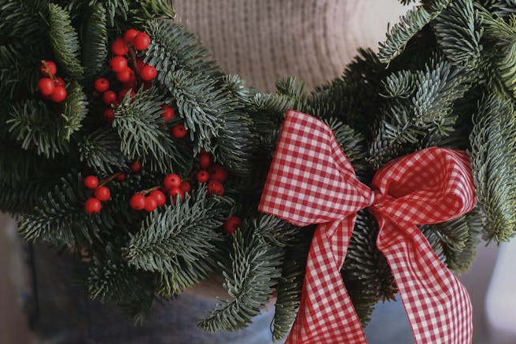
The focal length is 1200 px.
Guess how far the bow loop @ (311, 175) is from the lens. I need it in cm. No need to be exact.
Approx. 80 cm
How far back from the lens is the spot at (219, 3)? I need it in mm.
Approx. 1026 mm
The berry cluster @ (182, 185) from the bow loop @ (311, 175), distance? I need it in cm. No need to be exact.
Approx. 9 cm
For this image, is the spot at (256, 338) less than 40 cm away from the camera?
No
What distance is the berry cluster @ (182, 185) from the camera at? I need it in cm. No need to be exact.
Approx. 83 cm
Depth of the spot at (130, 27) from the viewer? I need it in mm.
Approx. 816 mm
